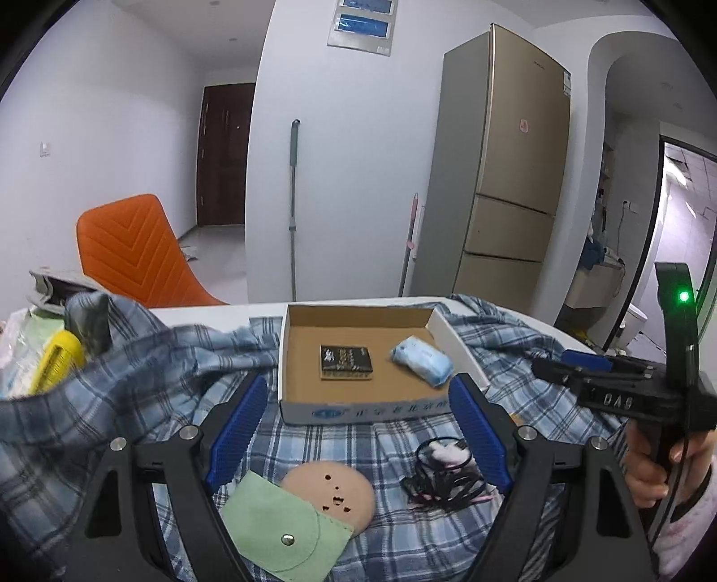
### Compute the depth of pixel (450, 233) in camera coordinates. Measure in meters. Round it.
About 1.18 m

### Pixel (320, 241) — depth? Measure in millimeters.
About 1426 mm

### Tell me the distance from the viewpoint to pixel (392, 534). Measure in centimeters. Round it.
About 17 cm

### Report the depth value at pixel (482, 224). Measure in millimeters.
About 1015 mm

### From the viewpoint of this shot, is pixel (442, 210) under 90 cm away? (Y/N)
N

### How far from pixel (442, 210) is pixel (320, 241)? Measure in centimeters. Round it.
About 65 cm

